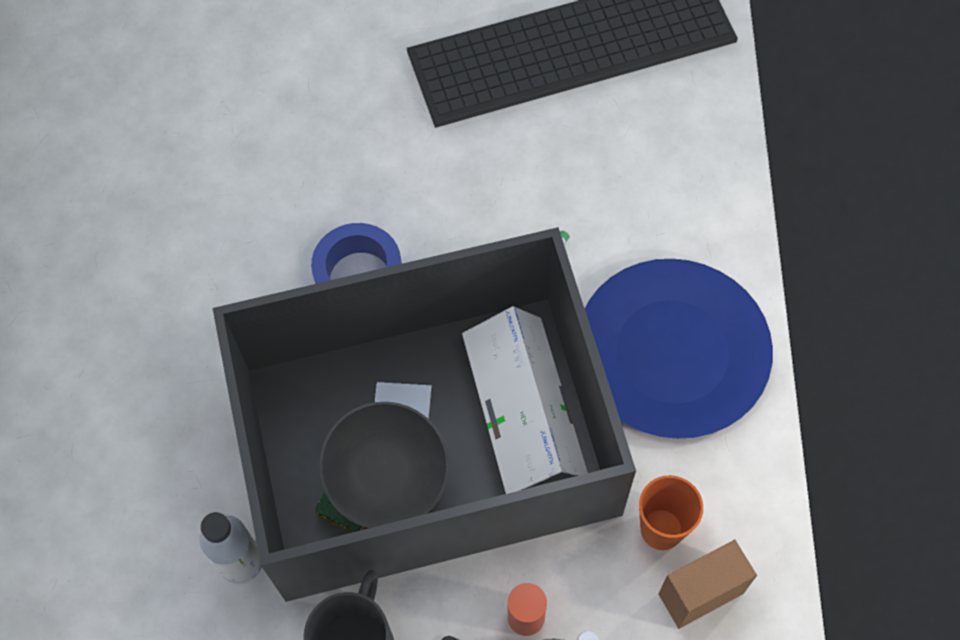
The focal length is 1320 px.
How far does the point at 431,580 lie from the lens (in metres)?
1.505

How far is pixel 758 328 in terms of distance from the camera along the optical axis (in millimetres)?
1610

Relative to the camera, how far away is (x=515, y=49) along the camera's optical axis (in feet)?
5.864

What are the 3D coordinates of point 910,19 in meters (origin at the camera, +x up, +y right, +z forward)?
(0.585, 0.838, 2.561)

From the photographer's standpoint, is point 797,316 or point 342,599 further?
point 797,316

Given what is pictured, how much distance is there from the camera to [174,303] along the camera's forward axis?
165.5 cm

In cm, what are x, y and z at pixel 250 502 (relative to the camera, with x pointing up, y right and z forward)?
(-19.0, -23.9, 137.0)

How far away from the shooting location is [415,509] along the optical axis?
1.495 meters

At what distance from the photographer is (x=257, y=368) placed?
1.613 m

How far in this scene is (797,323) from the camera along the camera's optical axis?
2297mm

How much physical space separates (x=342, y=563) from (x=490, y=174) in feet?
1.882

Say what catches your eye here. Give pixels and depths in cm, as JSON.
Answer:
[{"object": "bottle", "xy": [229, 547], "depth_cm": 139.9}, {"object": "keyboard", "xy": [560, 52], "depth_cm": 178.4}]

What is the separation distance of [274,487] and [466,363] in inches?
10.82

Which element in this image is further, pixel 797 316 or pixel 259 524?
pixel 797 316

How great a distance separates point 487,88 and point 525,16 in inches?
5.09

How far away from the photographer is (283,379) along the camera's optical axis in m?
1.607

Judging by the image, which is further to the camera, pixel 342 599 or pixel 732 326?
pixel 732 326

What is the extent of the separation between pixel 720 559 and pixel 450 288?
1.432 ft
